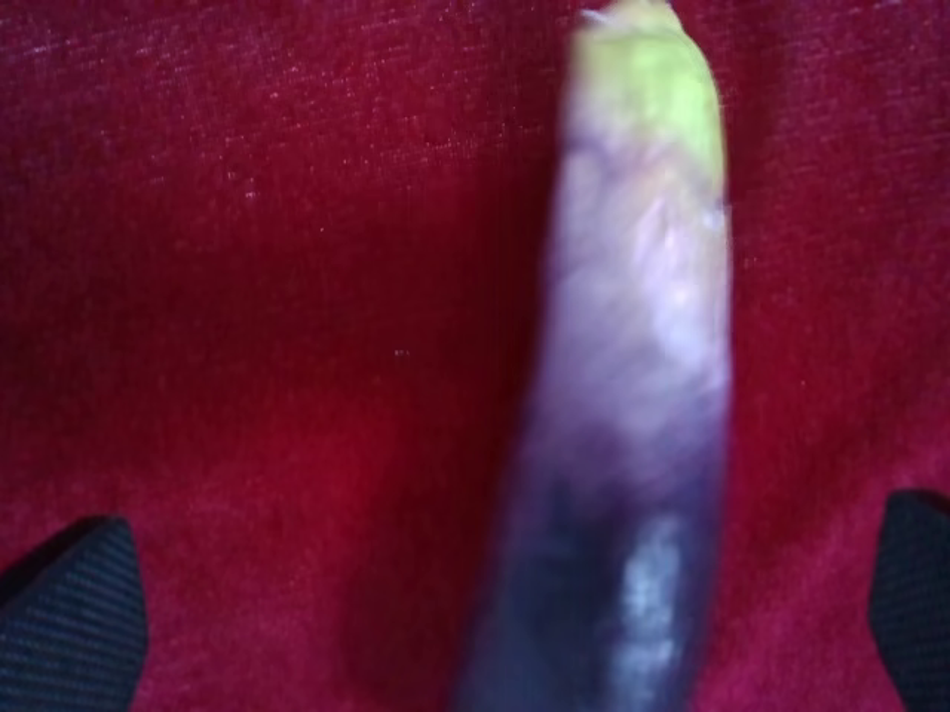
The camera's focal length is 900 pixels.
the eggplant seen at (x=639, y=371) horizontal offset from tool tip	right: 26 mm
